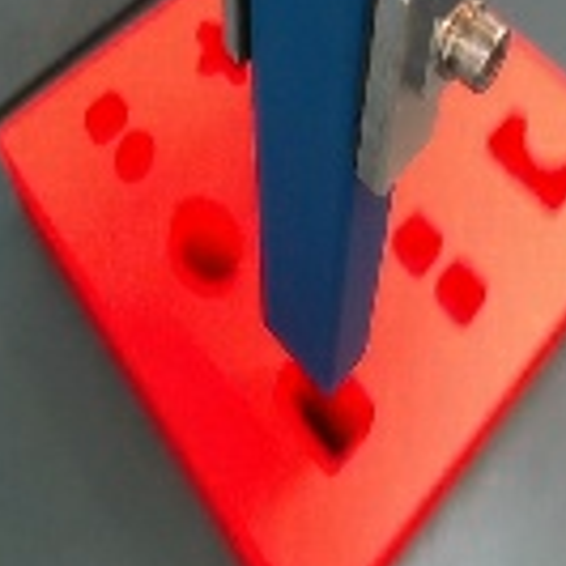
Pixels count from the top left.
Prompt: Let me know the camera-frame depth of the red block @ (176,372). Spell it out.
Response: Twenty-seven centimetres

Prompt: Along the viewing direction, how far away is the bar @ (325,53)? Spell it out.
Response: Thirteen centimetres

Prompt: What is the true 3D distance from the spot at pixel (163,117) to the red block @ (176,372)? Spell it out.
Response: Ten centimetres

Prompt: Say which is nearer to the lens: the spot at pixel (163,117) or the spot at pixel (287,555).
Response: The spot at pixel (287,555)

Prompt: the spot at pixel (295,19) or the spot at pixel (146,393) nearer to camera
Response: The spot at pixel (295,19)

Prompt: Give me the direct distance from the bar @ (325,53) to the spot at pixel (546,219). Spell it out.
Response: Twenty centimetres

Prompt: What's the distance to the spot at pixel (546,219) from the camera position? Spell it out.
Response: Thirty centimetres

